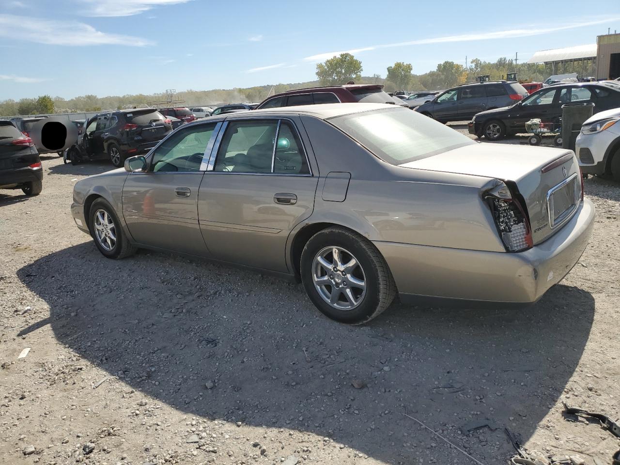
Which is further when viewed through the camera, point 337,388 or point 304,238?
point 304,238

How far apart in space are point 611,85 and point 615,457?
12.8 metres

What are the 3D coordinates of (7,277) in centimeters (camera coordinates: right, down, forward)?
(-345, 51, 575)

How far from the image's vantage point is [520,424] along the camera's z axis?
2680 millimetres

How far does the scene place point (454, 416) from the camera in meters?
2.79

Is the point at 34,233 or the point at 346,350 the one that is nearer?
the point at 346,350

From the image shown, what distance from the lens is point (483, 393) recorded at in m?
2.96

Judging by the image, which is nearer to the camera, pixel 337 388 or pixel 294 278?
pixel 337 388

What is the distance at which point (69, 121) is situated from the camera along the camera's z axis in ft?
69.1

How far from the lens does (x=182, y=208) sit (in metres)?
4.77

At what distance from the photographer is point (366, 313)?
370 cm

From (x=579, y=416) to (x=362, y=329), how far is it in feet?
5.08

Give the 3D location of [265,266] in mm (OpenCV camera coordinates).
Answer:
(-378, 291, 4305)

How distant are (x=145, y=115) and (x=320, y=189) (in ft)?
40.6

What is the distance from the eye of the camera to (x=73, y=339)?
4.12 m

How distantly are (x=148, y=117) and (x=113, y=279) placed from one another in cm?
1040

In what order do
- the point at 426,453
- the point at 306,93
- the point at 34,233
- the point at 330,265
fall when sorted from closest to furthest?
the point at 426,453
the point at 330,265
the point at 34,233
the point at 306,93

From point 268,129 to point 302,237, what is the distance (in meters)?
0.99

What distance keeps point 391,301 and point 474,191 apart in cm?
104

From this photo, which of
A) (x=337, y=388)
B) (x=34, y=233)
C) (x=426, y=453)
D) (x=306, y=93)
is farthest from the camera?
(x=306, y=93)

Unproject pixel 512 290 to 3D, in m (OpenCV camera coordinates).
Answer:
(1.24, 0.36, 3.09)

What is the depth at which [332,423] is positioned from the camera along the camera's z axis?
2838 millimetres

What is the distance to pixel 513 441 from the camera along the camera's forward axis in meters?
2.55
